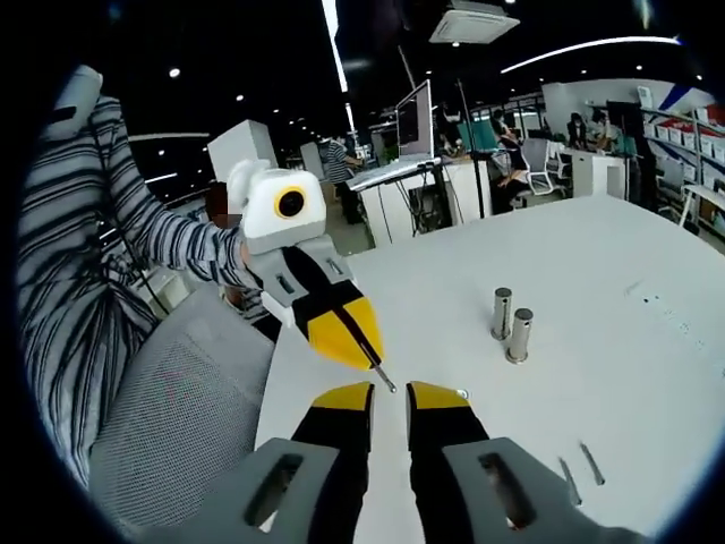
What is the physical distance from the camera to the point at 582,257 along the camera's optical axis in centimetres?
33.5

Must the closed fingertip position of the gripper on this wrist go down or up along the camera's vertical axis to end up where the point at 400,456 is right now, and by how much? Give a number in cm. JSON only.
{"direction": "down", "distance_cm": 10.1}

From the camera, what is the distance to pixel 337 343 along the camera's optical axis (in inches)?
5.73

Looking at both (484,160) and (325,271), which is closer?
(325,271)

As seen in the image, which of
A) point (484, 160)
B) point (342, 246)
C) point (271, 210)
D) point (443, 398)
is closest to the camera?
point (443, 398)

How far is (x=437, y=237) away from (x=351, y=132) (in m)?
4.536

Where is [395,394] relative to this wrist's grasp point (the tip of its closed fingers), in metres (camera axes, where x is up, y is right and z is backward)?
(-0.066, 0.016, -0.112)

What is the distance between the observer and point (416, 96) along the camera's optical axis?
58.9cm

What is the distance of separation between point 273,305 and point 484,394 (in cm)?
21.3

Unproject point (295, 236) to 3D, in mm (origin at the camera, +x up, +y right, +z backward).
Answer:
(35, -71, -197)

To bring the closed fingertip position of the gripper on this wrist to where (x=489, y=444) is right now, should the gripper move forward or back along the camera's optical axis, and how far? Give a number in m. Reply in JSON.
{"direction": "back", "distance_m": 0.074}

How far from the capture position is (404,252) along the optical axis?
0.545 m

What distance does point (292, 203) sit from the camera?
17.5cm

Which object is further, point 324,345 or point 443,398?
point 324,345

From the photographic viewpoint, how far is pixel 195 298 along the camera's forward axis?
0.298m

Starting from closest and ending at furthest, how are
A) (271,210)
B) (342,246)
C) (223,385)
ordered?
1. (271,210)
2. (223,385)
3. (342,246)

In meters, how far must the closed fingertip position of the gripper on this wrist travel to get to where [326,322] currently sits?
0.057

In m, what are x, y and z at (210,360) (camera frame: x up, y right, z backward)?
(-0.114, -0.229, -0.254)

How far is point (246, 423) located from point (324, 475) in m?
0.285

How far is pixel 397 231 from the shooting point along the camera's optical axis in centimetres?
221.9

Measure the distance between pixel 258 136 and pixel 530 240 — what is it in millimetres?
4476

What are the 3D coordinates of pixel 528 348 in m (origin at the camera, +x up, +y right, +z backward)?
(-0.084, 0.177, -0.232)

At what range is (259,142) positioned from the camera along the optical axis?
3.365 meters

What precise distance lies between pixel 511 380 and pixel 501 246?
325 millimetres

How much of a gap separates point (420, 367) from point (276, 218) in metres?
0.218

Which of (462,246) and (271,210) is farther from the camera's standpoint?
(462,246)

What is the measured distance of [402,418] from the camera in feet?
0.688
